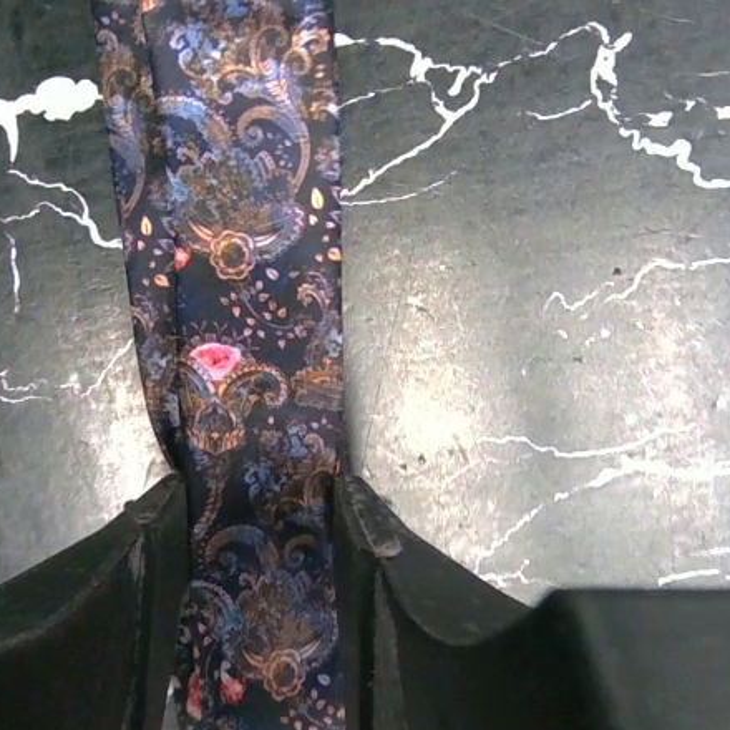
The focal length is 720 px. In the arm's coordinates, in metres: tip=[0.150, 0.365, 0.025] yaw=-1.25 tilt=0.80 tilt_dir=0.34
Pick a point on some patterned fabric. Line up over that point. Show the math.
Patterned fabric: at (218, 65)
Where the gripper would land: (257, 490)
Offset right in the image ~ -0.006 m
Offset up in the image ~ 0.082 m
Image right, in the arm's axes = (cos(yaw), sin(yaw)) = (cos(-1.25), sin(-1.25)) = (0.315, -0.949)
Image up, in the arm's axes = (-sin(yaw), cos(yaw)) = (0.949, 0.315)
Move = offset right * image right + offset up * image up = -0.006 * (0.315, -0.949) + 0.082 * (0.949, 0.315) = (0.076, 0.032) m
New position = tip + move = (0.150, 0.365) + (0.076, 0.032) = (0.226, 0.397) m
Length of the move = sqrt(0.076**2 + 0.032**2) = 0.082 m
Lined up to begin with (within 0.02 m)? 0.082 >= 0.02, so no
